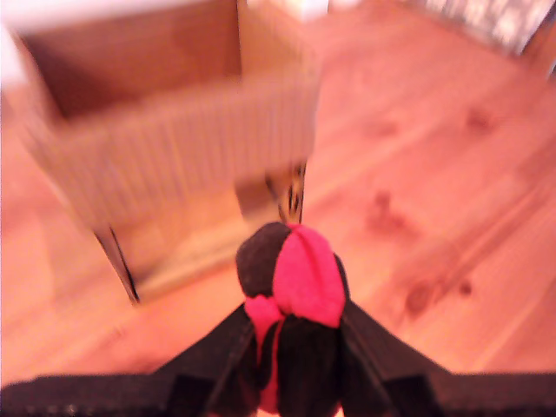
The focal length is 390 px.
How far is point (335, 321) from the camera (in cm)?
10.1
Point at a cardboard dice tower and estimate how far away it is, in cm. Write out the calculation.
Position in the image: (170, 117)
Edge pixels: (45, 172), (315, 125)
Apparent size = sqrt((315 - 45)**2 + (172 - 125)**2) = 274 px
Physical size ~ 15.6 cm
Depth = focal length * physical size / apparent size = 390 * 15.6 / 274 = 22.2 cm
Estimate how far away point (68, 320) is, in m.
0.311
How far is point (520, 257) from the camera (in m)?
0.354
